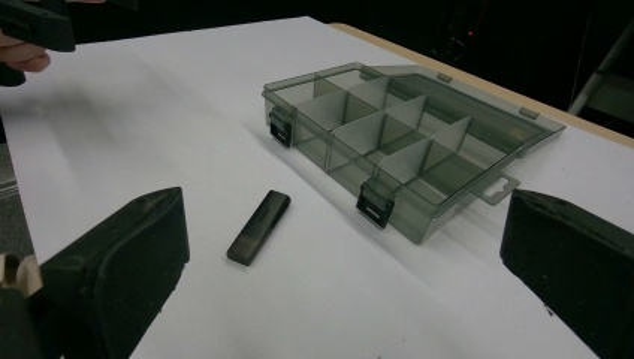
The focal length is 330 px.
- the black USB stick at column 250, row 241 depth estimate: 8 inches
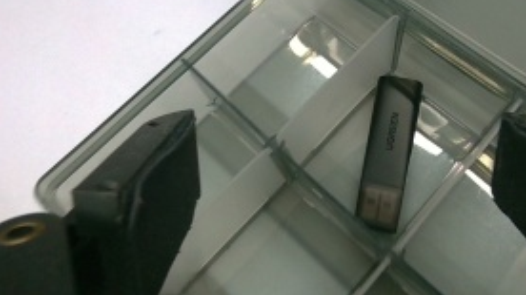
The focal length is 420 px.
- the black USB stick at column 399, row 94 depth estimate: 6 inches
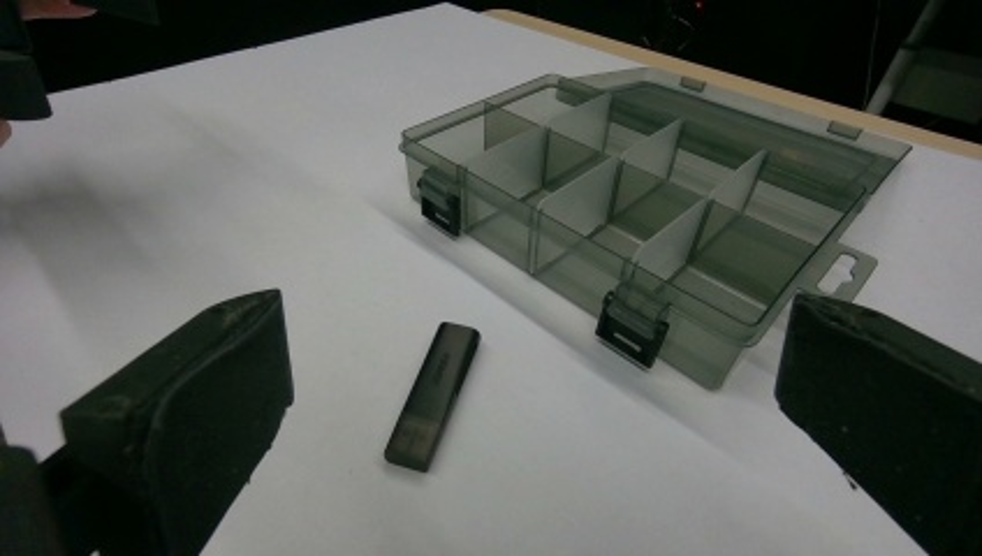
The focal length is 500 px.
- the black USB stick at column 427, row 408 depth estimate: 7 inches
